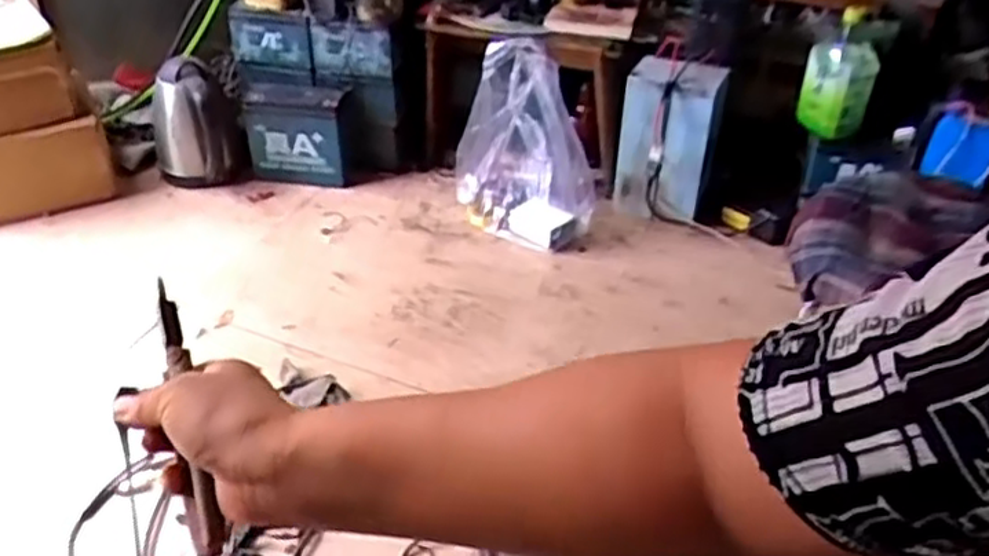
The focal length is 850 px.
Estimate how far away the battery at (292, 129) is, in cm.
161.4
